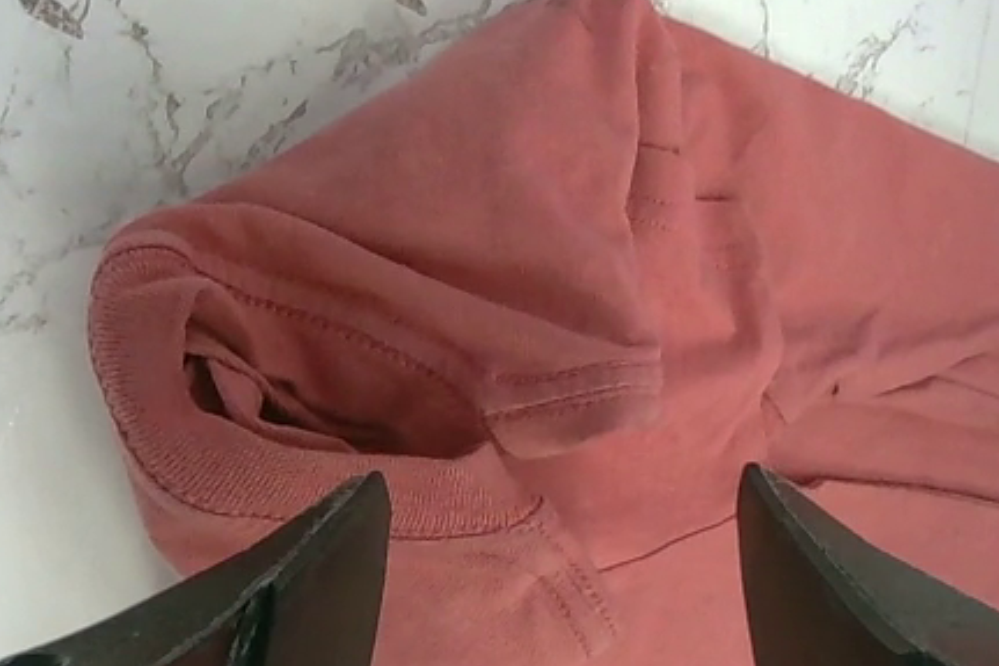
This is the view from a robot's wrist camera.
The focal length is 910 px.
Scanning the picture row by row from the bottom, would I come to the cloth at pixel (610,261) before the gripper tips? no
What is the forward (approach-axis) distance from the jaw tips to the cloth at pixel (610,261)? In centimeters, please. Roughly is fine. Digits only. 6
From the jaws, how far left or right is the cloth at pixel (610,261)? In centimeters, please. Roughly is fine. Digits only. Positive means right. 1
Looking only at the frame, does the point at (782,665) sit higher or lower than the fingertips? lower
